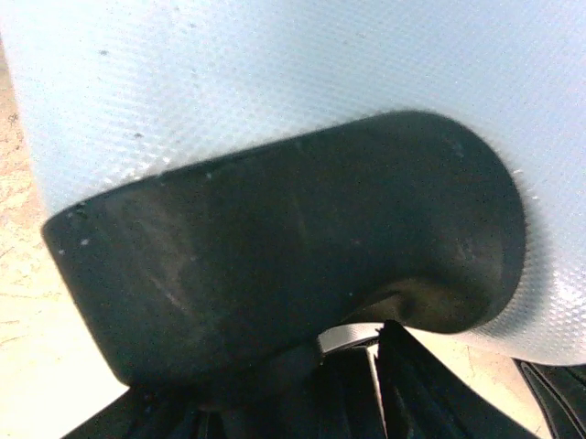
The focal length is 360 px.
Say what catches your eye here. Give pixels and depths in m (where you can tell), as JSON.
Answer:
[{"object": "black wheel housing", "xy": [275, 247], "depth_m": 0.057}, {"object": "white shell", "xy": [275, 82]}]

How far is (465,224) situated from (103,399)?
0.268 meters

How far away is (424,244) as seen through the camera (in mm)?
66

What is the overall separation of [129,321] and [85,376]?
0.239 m

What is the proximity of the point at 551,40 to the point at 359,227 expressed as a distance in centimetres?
4.9

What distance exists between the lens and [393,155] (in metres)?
0.062

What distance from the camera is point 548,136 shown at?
6.6 centimetres

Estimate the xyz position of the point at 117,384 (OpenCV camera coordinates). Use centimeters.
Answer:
(-12.2, 11.4, 24.4)

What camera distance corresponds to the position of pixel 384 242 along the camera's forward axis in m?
0.063

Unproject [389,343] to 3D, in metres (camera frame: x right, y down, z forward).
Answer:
(0.022, 0.028, 0.081)

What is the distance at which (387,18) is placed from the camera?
0.061 meters

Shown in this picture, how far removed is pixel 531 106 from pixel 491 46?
13mm

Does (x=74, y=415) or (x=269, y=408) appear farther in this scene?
(x=74, y=415)

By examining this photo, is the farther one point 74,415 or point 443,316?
point 74,415

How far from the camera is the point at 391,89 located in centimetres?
6.2

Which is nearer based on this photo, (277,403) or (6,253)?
(277,403)

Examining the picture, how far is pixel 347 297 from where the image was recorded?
0.201ft

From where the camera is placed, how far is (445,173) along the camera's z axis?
0.064 meters
